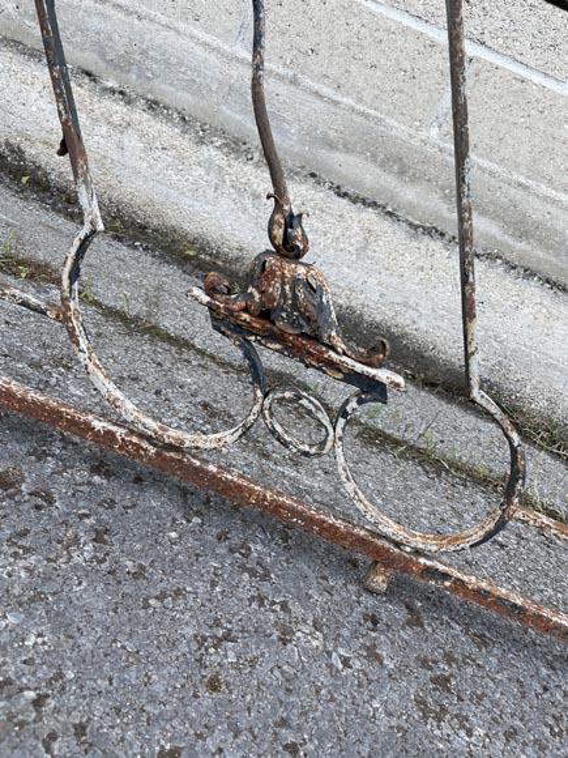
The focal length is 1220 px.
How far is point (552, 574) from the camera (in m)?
1.534
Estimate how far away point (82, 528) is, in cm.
123.0
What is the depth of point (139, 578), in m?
1.205
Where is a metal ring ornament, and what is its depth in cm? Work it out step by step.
Position in the image: (423, 537)
Edge pixels: (340, 472), (517, 502)
Size in pixels = sqrt((517 - 340)^2 + (502 - 472)^2) = 180 px
Real size ≈ 18.5 cm
Distance from the camera = focal length * real size / size in pixels = 1220 * 18.5 / 180 = 125.4 cm
